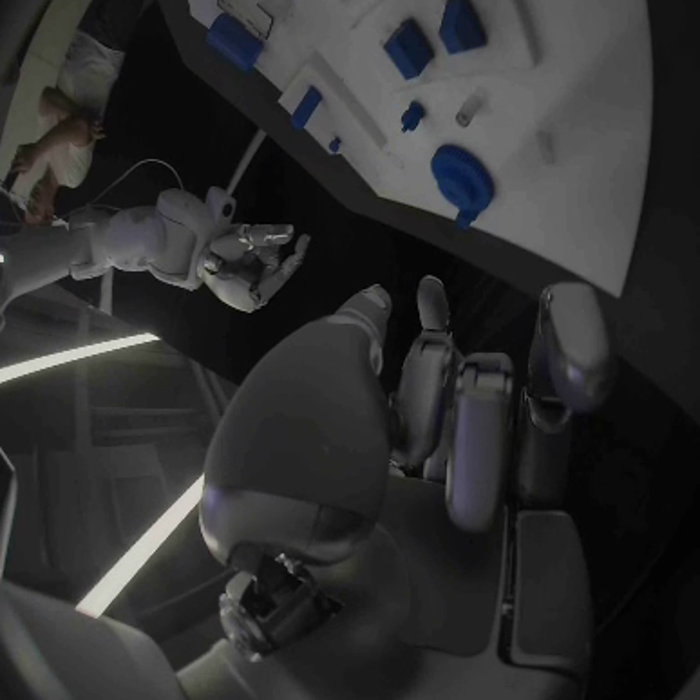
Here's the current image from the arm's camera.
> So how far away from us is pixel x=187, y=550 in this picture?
157.7 centimeters
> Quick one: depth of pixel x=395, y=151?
23.4 centimeters
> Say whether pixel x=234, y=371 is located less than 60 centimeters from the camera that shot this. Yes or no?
no
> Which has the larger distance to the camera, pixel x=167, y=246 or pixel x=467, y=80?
pixel x=167, y=246
